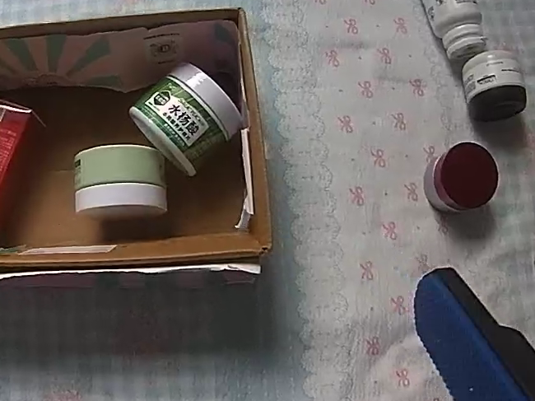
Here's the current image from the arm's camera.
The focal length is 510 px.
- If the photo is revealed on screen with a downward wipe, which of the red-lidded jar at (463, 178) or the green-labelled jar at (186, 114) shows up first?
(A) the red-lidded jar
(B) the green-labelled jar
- (B) the green-labelled jar
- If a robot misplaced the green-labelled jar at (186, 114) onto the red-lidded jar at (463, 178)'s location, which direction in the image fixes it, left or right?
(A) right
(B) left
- (B) left
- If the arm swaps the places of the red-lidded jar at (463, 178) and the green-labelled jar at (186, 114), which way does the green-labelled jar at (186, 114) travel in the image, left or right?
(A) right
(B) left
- (A) right
